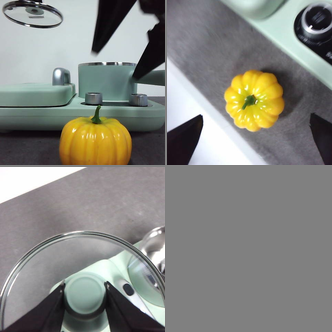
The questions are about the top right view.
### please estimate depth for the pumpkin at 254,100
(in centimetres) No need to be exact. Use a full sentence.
In this image, the depth of the pumpkin at 254,100 is roughly 19cm.

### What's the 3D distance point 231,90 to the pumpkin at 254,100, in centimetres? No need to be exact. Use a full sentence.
The estimated distance from the pumpkin at 254,100 to point 231,90 is 4cm.

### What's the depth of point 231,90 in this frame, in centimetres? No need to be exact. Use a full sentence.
The z-distance from the camera to point 231,90 is 21cm.

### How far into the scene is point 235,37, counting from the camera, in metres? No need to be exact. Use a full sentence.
In this image, the depth of point 235,37 is roughly 0.26m.

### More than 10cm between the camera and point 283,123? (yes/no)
Yes.

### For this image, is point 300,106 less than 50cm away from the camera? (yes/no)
Yes.

